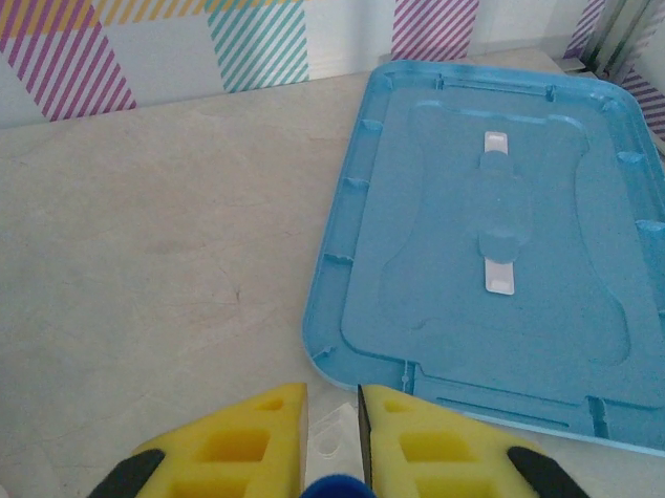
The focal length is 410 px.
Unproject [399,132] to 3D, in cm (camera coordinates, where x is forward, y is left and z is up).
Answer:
(36.8, -5.9, 10.4)

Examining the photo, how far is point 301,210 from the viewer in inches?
12.80

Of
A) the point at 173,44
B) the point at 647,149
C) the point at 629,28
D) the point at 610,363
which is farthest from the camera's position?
the point at 629,28

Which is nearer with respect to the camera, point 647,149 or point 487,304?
point 487,304

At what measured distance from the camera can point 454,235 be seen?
30.2 cm

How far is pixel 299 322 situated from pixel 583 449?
176 millimetres

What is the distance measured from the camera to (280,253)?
30.1 centimetres

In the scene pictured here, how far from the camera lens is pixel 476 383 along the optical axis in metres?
0.24

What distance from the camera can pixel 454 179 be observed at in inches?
13.16

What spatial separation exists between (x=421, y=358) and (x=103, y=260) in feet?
0.77

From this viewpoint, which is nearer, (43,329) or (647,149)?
(43,329)

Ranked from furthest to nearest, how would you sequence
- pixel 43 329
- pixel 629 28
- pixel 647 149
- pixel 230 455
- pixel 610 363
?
pixel 629 28 → pixel 647 149 → pixel 43 329 → pixel 610 363 → pixel 230 455

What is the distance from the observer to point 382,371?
0.810 feet

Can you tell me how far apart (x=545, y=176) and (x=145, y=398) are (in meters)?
0.34

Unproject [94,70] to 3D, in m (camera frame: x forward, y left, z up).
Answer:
(0.371, 0.217, 0.163)

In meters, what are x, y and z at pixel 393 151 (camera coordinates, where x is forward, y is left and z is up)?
(0.354, -0.053, 0.084)

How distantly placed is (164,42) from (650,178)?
42.4 centimetres

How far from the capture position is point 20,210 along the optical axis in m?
0.33

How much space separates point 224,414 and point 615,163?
1.260 feet

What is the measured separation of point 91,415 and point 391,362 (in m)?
0.18

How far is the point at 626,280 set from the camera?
278mm

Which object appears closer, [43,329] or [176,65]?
[43,329]

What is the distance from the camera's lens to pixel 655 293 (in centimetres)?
27.1
